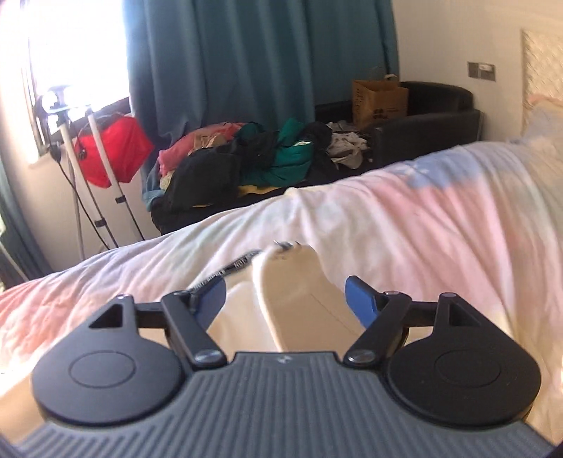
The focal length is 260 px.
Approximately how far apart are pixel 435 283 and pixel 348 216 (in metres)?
0.166

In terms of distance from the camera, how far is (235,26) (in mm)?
1077

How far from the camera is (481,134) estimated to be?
102.9 centimetres

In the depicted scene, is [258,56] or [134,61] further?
[258,56]

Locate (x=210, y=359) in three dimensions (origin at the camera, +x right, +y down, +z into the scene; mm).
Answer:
(-18, 34, 55)

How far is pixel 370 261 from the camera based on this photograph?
311 mm

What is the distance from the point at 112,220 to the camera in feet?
3.422

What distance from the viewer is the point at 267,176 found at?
0.947 m

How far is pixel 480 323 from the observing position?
0.201 ft

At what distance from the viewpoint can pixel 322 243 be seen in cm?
34.6

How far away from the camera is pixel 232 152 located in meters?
0.874

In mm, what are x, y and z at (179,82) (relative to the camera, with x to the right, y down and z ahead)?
(-530, -681, 1108)

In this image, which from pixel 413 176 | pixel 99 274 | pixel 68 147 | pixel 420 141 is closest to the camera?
pixel 99 274

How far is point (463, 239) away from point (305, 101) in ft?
4.131

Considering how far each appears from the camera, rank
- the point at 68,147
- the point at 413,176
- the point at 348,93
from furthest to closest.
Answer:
the point at 348,93 → the point at 68,147 → the point at 413,176

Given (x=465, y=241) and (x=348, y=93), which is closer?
(x=465, y=241)

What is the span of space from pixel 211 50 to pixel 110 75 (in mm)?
648

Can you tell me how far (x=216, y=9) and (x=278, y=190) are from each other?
1040 millimetres

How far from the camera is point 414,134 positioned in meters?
0.873

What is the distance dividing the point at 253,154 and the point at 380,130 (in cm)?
46.5

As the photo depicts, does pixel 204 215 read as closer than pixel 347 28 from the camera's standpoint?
Yes

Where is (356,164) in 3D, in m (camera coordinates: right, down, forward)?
(0.294, -0.226, 1.045)

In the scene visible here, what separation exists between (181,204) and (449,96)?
137.5cm
